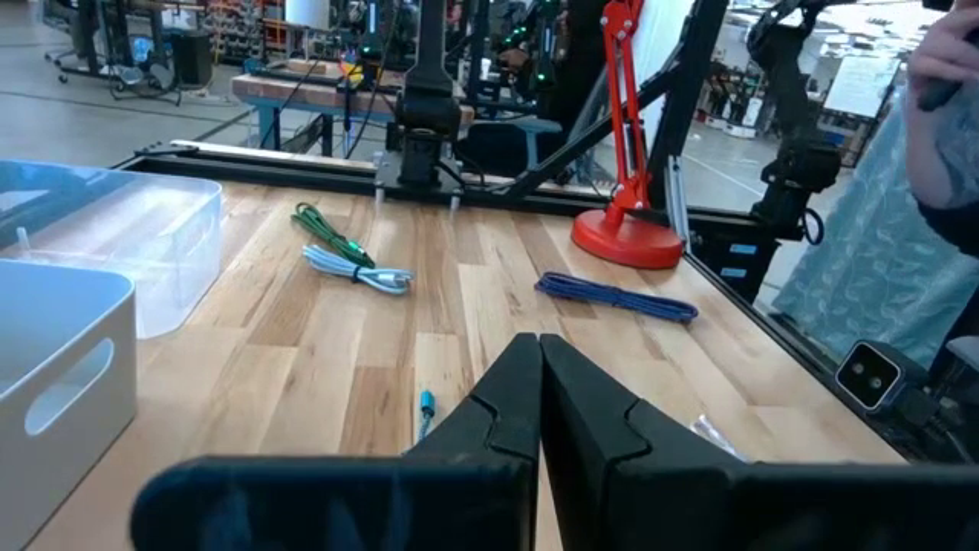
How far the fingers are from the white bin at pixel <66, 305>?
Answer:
around 30.5 centimeters
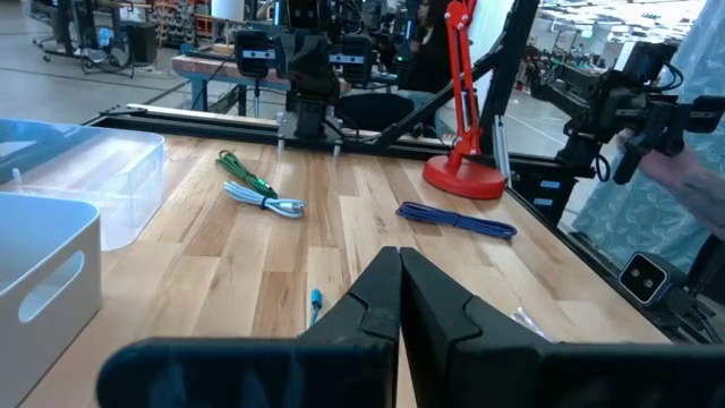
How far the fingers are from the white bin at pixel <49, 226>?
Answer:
around 30.4 centimeters
